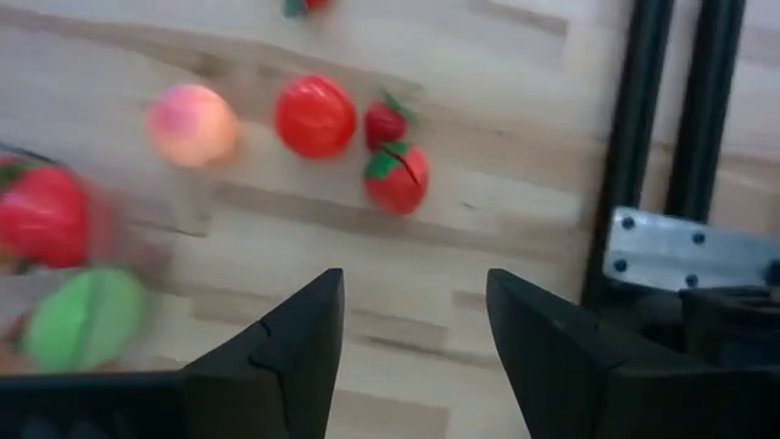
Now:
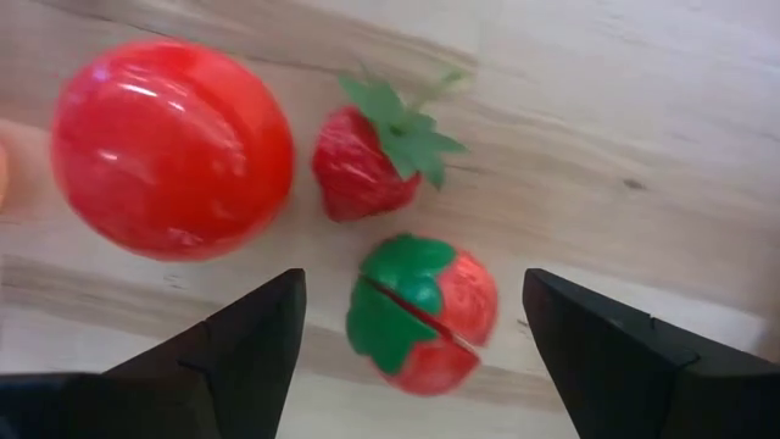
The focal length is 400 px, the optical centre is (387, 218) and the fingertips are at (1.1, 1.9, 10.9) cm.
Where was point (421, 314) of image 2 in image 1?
[396, 156]
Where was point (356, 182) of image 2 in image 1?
[383, 120]
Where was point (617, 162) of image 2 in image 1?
[490, 124]
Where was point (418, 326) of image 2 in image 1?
[394, 161]
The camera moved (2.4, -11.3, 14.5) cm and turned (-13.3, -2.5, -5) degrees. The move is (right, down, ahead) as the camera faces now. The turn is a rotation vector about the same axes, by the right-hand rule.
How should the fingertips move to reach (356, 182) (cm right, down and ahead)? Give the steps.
Match in image 1: (383, 120)
Lens distortion: small
Without the rotation = (383, 120) rotated by (13.3, 2.5, 5) degrees = (415, 14)
Shift in y = 14 − 182 = -168 px
Pixels from centre = 14 − 218 = -204 px
Depth = (focal length × move down − pixels from centre × move ahead) ÷ shift = (400 × (-11.3) − (-204) × 14.5) ÷ (-168) = (-4520 − (-2958)) ÷ (-168) = -1562 ÷ (-168) = 9.3 cm
Right of the camera = (x − centre x) × depth ÷ focal length = (356 − 387) × 9.3 ÷ 400 = -0.7 cm
Down from the camera = (y − centre y) × depth ÷ focal length = (182 − 218) × 9.3 ÷ 400 = -0.8 cm
From the fingertips = (right, down, depth) − fingertips = (-0.7, -0.8, 9.3) − (1.1, 1.9, 10.9) = (-1.8, -2.7, -1.6) cm
Is that point where the fingertips would close? no
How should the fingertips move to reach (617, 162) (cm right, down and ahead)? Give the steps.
Match in image 1: (490, 124)
Lens distortion: small
Without the rotation = (490, 124) rotated by (13.3, 2.5, 5) degrees = (532, 28)
Shift in y = 28 − 162 = -134 px
Pixels from centre = 28 − 218 = -190 px
Depth = (focal length × move down − pixels from centre × move ahead) ÷ shift = (400 × (-11.3) − (-190) × 14.5) ÷ (-134) = (-4520 − (-2755)) ÷ (-134) = -1765 ÷ (-134) = 13.2 cm
Right of the camera = (x − centre x) × depth ÷ focal length = (617 − 387) × 13.2 ÷ 400 = 7.6 cm
Down from the camera = (y − centre y) × depth ÷ focal length = (162 − 218) × 13.2 ÷ 400 = -1.8 cm
From the fingertips = (right, down, depth) − fingertips = (7.6, -1.8, 13.2) − (1.1, 1.9, 10.9) = (6.5, -3.7, 2.3) cm
Is that point where the fingertips would close? no
